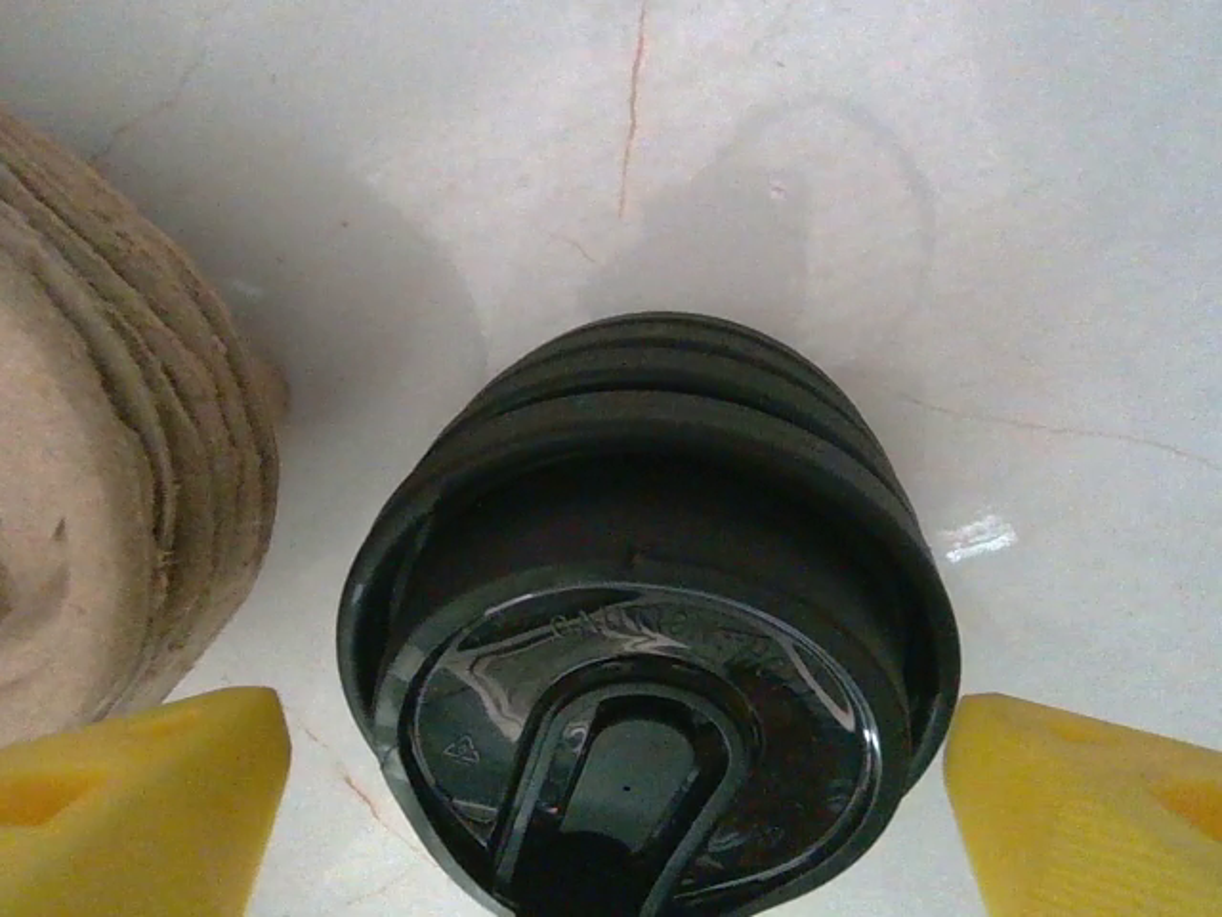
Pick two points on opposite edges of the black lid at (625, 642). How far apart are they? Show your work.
Real size ≈ 8.0 cm
Edges: (383, 767), (905, 499)
Apparent size = sqrt((905 - 383)^2 + (767 - 499)^2) = 587 px
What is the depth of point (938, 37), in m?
0.117
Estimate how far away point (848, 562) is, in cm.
9.7
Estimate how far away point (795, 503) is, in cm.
9.8
